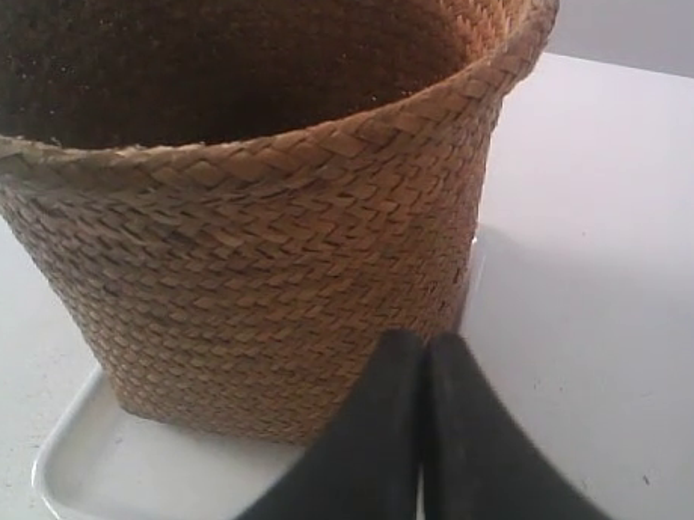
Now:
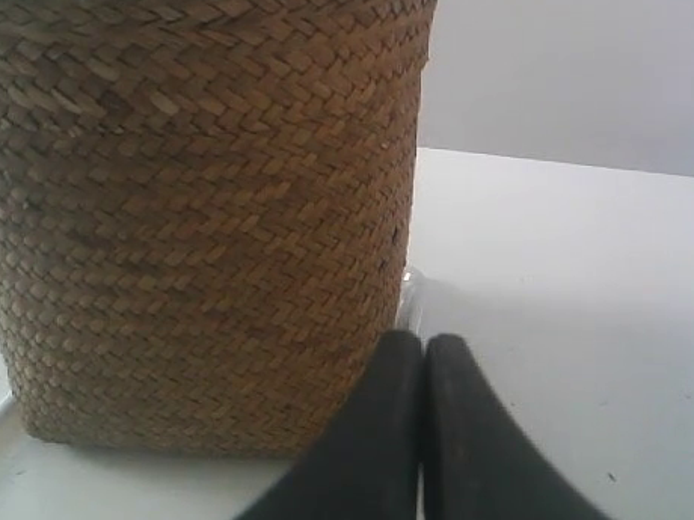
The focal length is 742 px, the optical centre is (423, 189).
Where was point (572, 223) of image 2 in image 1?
[644, 164]
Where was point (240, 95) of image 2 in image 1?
[304, 227]
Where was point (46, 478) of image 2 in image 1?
[140, 454]
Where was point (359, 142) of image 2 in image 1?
[424, 230]
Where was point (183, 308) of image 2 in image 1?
[253, 367]
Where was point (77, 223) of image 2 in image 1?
[152, 309]
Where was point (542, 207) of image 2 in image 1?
[615, 138]
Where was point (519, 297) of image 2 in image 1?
[580, 263]
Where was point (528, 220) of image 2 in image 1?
[598, 157]
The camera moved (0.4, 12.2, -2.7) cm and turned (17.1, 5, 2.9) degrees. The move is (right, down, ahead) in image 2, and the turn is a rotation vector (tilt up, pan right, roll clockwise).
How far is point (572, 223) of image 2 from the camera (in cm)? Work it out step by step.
Same point in image 1: (644, 164)
Lens distortion: small
With the camera's turn undone = (644, 164) rotated by (-17.1, -5, -2.9) degrees = (585, 378)
Parallax in y = 378 - 223 = 155 px
Pixels from centre = 378 - 189 = 189 px
Depth = (focal length * move down - pixels from centre * move ahead) / parallax = (742 * 12.2 - 189 * (-2.7)) / 155 = (9052.4 - (-510.3)) / 155 = 9562.7 / 155 = 61.7 cm
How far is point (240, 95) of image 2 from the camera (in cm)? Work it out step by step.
Same point in image 1: (304, 227)
Lens distortion: small
With the camera's turn undone = (304, 227) rotated by (-17.1, -5, -2.9) degrees = (234, 471)
Parallax in y = 471 - 95 = 376 px
Pixels from centre = 471 - 189 = 282 px
Depth = (focal length * move down - pixels from centre * move ahead) / parallax = (742 * 12.2 - 282 * (-2.7)) / 376 = (9052.4 - (-761.4)) / 376 = 9813.8 / 376 = 26.1 cm
